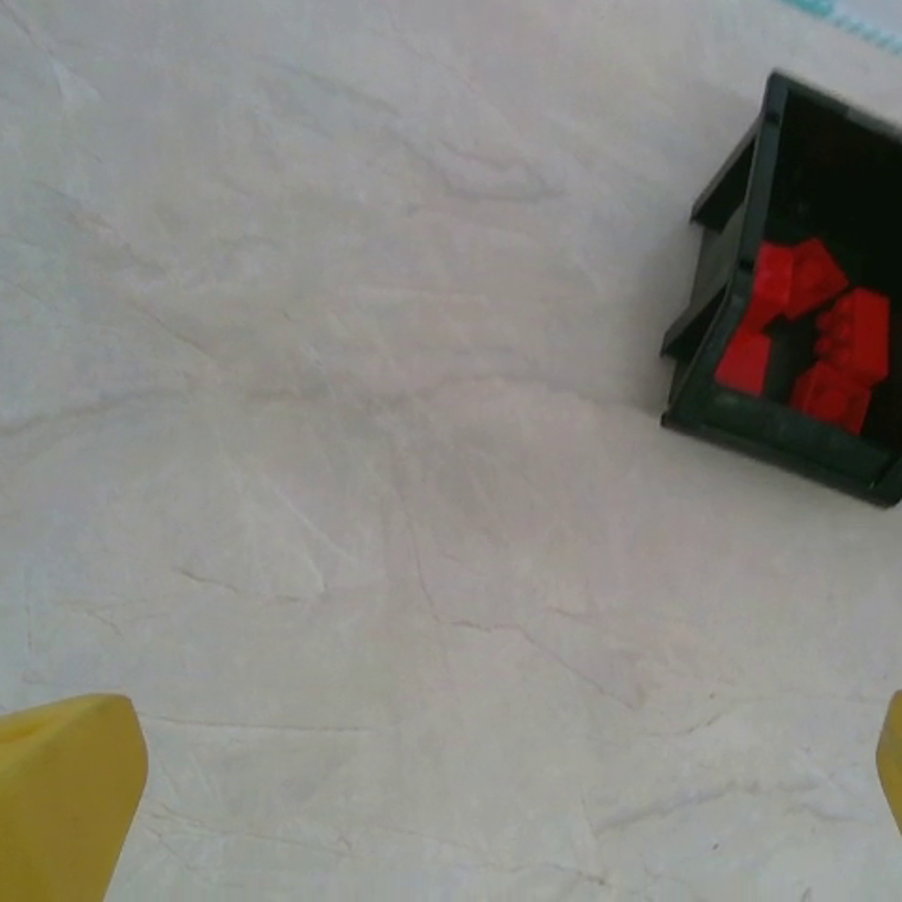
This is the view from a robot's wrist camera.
### Suppose the red lego @ x=855, y=329 stays put and the gripper edges left from the camera's view. Does the gap between them shrink?
no

### Should a stitched panorama frame go on the right or left edge to reveal more space on the side of the gripper opposite the red lego @ x=855, y=329?
left

### Suppose a camera move to centre the black container @ x=822, y=170 is too large. Which side of centre will the black container @ x=822, y=170 end up on, left or right?
left

